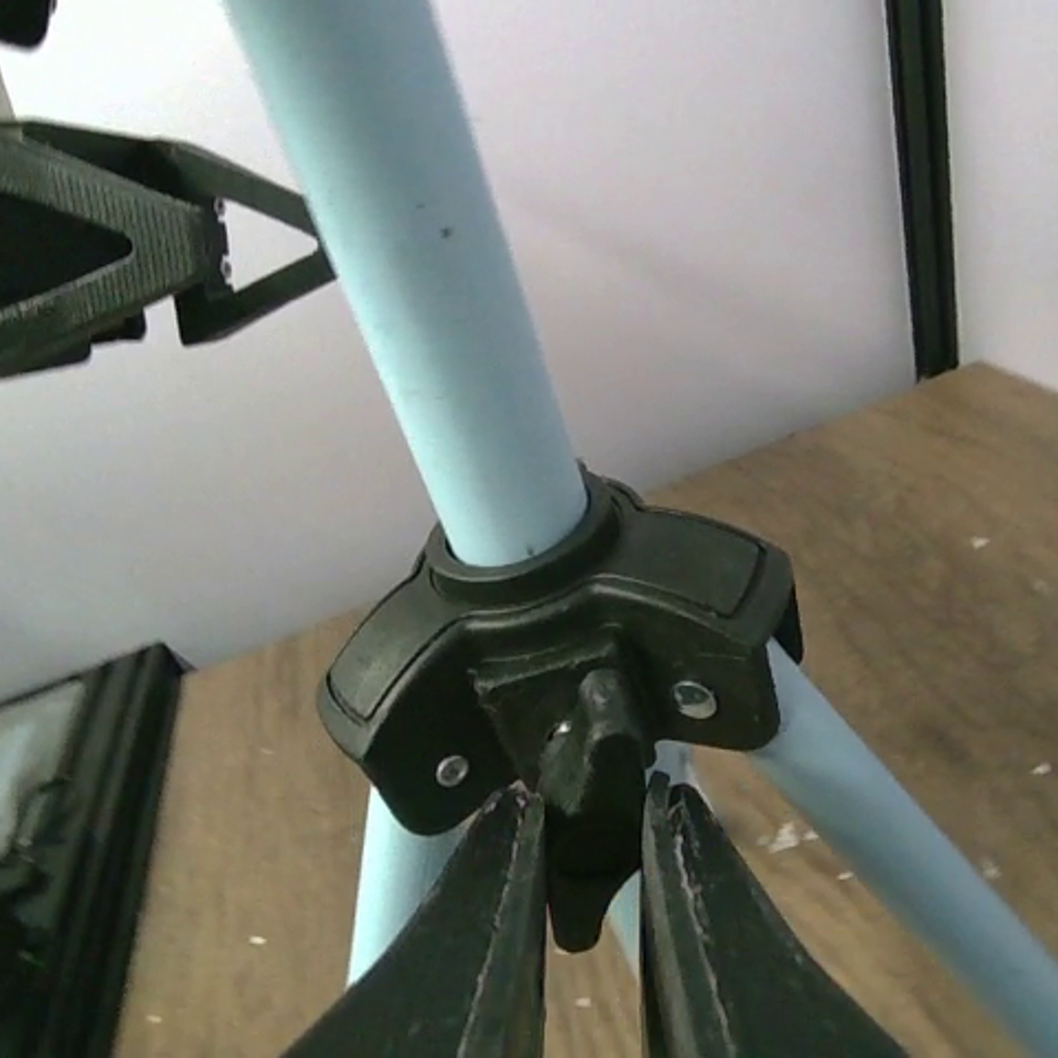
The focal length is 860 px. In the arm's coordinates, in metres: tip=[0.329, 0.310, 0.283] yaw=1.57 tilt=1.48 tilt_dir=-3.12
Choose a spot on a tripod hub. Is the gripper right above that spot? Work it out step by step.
Tripod hub: at (541, 642)
Spot straight below the gripper: (594, 839)
Gap right in the picture ~ -0.003 m
Gap up in the picture ~ 0.018 m
Picture right, in the arm's axes = (cos(yaw), sin(yaw)) = (cos(1.57), sin(1.57)) = (0.001, 1.000)
Picture up, in the arm's axes = (-sin(yaw), cos(yaw)) = (-1.000, 0.001)
Move = gap right * picture right + gap up * picture up = -0.003 * (0.001, 1.000) + 0.018 * (-1.000, 0.001) = (-0.018, -0.003) m
New position = tip + move = (0.329, 0.310) + (-0.018, -0.003) = (0.311, 0.307) m
Distance to move = sqrt((-0.018)**2 + (-0.003)**2) = 0.018 m
Lined up (within 0.02 m)? 0.018 < 0.02, so yes
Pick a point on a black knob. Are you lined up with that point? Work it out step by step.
Black knob: at (589, 746)
Spot straight below the gripper: (594, 839)
Gap right in the picture ~ 0.002 m
Gap up in the picture ~ 0.005 m
Picture right, in the arm's axes = (cos(yaw), sin(yaw)) = (cos(1.57), sin(1.57)) = (0.001, 1.000)
Picture up, in the arm's axes = (-sin(yaw), cos(yaw)) = (-1.000, 0.001)
Move = gap right * picture right + gap up * picture up = 0.002 * (0.001, 1.000) + 0.005 * (-1.000, 0.001) = (-0.005, 0.002) m
New position = tip + move = (0.329, 0.310) + (-0.005, 0.002) = (0.324, 0.312) m
Distance to move = sqrt((-0.005)**2 + 0.002**2) = 0.005 m
Lined up (within 0.02 m)? 0.005 < 0.02, so yes
